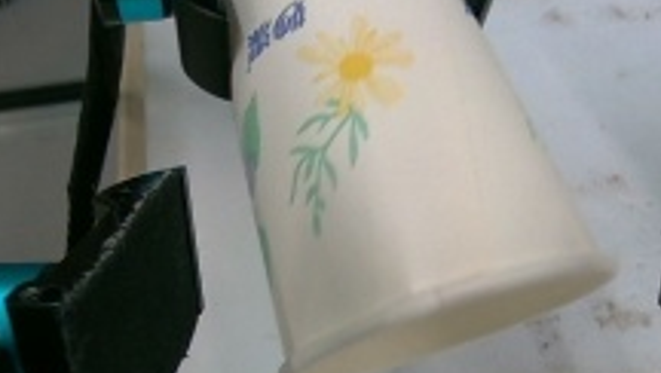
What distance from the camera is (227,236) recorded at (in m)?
0.29

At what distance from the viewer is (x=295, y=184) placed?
4.55 inches

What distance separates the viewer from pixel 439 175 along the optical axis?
0.344ft

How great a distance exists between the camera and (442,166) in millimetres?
106

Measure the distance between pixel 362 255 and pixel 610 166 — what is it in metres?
0.24

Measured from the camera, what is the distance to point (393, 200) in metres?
0.10

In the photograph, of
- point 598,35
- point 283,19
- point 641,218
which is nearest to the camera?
point 283,19

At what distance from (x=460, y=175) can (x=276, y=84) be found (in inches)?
1.56

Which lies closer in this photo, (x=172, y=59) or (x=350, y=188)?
(x=350, y=188)

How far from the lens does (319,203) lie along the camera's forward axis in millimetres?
111

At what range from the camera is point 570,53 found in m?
0.37

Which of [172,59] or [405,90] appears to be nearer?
[405,90]

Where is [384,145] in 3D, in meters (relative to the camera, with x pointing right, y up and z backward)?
(0.009, 0.007, -0.109)

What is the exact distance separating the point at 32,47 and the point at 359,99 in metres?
1.63

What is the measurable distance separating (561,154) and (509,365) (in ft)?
0.40

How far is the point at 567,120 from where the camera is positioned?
0.33 meters

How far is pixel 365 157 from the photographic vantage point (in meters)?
0.11

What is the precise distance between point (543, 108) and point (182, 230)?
265 millimetres

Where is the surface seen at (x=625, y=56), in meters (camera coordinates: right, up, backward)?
(0.163, 0.071, -0.362)

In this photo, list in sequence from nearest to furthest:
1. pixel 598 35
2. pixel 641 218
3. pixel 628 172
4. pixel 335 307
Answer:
pixel 335 307 → pixel 641 218 → pixel 628 172 → pixel 598 35

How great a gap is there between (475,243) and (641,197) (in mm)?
219

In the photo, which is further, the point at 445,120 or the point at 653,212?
the point at 653,212

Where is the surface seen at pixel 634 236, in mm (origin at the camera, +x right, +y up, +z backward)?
(128, -21, -269)
